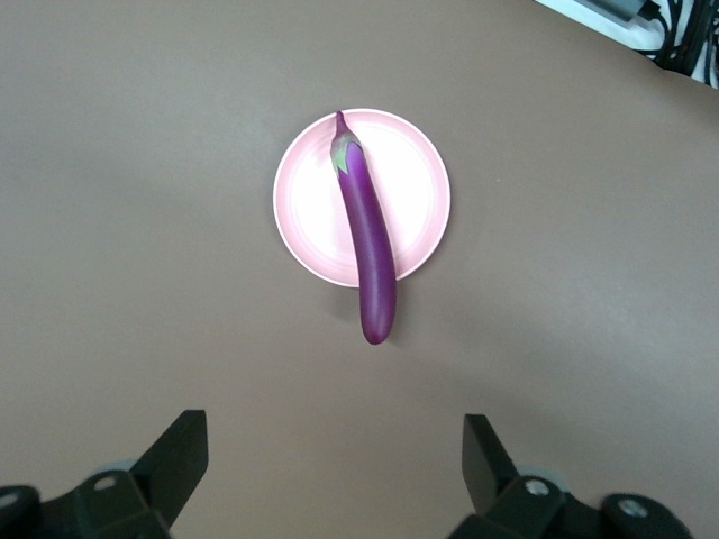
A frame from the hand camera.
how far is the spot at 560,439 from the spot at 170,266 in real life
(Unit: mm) roughly 526 millimeters
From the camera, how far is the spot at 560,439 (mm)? roughly 528 millimeters
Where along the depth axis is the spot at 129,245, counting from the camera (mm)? roughly 542 millimeters
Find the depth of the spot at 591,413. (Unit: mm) roughly 522 millimeters
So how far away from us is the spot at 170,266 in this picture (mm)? roughly 541 millimeters
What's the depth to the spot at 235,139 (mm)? roughly 521 millimeters
